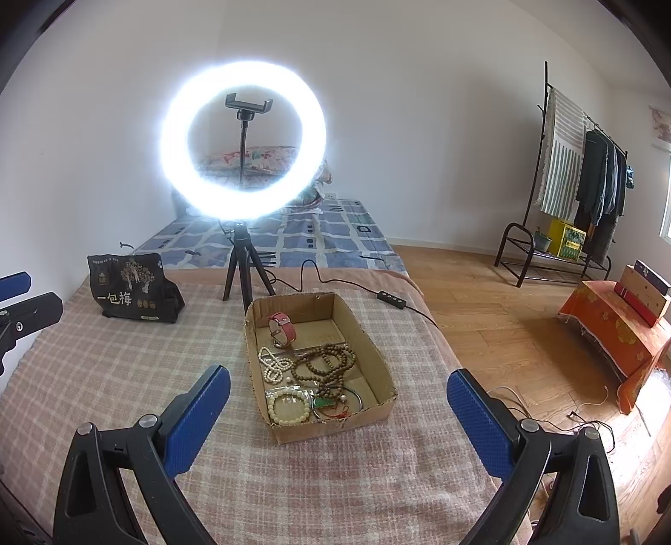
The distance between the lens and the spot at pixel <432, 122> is 148.0 cm.
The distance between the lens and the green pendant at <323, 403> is 32.9 cm.
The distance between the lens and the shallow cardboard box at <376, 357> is 36.0 cm.
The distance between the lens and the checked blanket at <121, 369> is 32.4 cm.
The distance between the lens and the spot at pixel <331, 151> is 157.5 cm.
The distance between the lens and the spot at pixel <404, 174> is 166.5 cm.
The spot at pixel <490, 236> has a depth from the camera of 189.1 cm.
